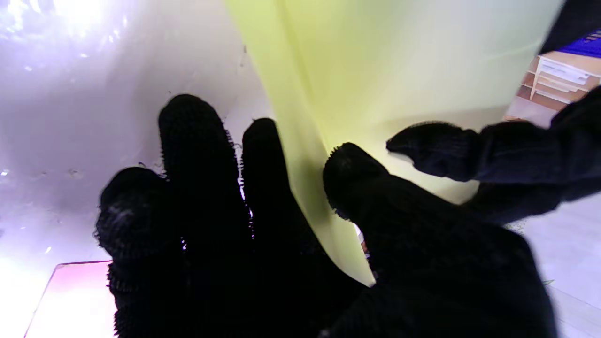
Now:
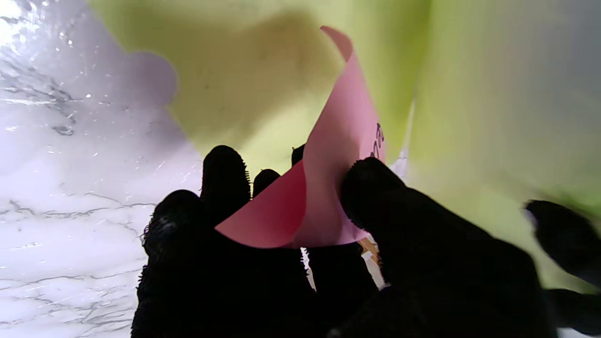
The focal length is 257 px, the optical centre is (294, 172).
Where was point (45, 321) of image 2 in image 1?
out of view
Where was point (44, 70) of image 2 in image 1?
out of view
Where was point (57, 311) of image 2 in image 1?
out of view
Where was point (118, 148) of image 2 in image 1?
[78, 231]
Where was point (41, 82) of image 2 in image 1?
out of view
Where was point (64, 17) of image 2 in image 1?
out of view
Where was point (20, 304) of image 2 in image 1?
out of view
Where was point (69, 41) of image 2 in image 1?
out of view
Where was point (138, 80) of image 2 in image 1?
[78, 127]
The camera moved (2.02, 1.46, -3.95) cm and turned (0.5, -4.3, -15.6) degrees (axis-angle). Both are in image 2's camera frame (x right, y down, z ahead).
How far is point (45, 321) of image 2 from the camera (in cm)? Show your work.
Match in image 1: out of view, so can't triangulate
Estimated depth ≈ 18.7 cm
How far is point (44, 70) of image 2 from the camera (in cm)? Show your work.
Match in image 1: out of view, so can't triangulate
Estimated depth ≈ 10.4 cm
